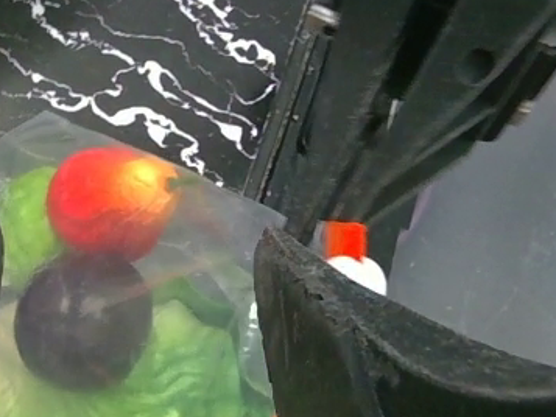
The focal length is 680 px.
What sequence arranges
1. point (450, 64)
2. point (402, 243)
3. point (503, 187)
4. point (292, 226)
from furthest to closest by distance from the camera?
point (503, 187) → point (402, 243) → point (292, 226) → point (450, 64)

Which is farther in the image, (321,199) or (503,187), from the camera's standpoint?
(503,187)

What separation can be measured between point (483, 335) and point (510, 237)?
0.097 meters

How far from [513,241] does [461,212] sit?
5.7 cm

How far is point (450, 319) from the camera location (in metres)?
0.582

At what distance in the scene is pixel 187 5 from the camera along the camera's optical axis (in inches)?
21.09

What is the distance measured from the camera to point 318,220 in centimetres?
20.4

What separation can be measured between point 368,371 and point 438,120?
120mm

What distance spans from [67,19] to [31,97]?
73 millimetres

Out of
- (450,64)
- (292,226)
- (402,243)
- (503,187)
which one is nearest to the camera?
(450,64)

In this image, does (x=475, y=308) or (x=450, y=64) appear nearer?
(x=450, y=64)

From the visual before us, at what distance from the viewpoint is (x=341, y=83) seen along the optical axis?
0.195 meters

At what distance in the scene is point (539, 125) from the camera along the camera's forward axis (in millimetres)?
703

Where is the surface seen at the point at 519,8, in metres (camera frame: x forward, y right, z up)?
(0.172, 0.056, 0.048)

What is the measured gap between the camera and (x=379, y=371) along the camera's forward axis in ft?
0.262

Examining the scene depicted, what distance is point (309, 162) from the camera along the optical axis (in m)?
0.204

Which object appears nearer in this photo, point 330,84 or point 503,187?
point 330,84

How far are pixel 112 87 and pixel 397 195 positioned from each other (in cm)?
31.0

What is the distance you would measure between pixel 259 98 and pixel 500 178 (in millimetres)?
245

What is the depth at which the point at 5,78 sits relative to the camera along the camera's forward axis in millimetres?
441

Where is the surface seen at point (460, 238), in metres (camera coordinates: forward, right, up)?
(0.611, 0.147, -0.024)

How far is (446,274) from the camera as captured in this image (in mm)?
593

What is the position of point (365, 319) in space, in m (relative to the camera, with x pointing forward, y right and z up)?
(0.095, 0.011, -0.015)
